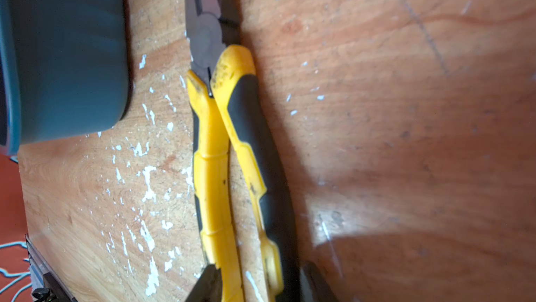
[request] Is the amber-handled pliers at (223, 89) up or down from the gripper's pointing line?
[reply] up
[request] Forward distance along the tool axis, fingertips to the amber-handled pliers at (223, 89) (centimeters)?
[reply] 3.2
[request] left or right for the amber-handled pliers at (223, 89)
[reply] left
